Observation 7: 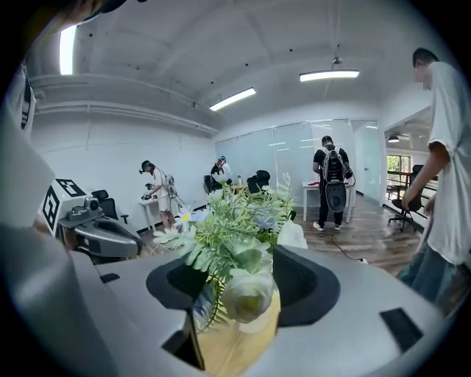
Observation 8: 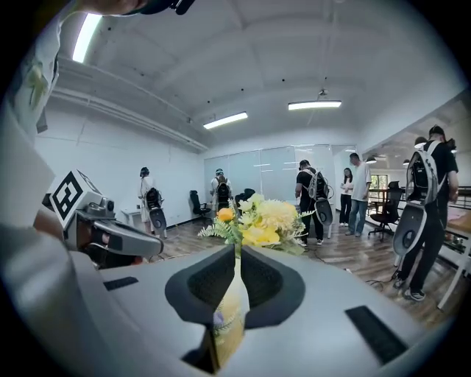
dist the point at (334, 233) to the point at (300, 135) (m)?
3.10m
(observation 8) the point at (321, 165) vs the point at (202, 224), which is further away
the point at (202, 224)
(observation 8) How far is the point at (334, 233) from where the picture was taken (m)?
2.11m
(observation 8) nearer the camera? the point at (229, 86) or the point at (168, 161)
the point at (229, 86)
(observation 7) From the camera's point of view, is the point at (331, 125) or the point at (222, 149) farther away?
the point at (222, 149)
